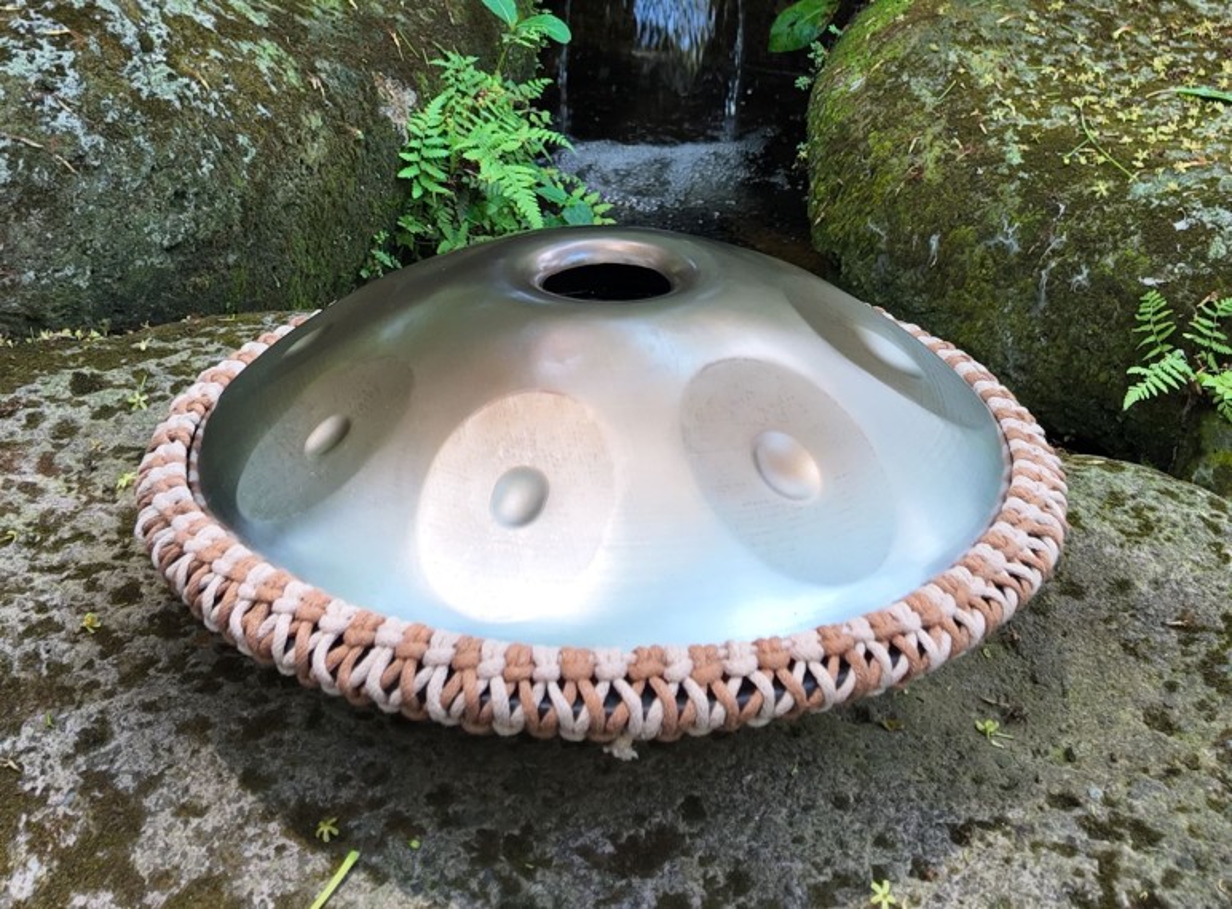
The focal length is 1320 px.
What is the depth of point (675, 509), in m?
0.78
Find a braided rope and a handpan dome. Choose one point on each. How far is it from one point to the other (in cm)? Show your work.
Braided rope: at (596, 676), depth ~ 73.0 cm
Handpan dome: at (618, 477), depth ~ 78.6 cm
Offset in the image plane ~ 11.0 cm
Depth offset = 78.6 - 73.0 = 5.6 cm
Distance = sqrt(offset in the image plane**2 + depth offset**2) = sqrt(11.0**2 + 5.6**2) = 12.3 cm
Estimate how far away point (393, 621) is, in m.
0.76
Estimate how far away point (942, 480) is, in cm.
85.1
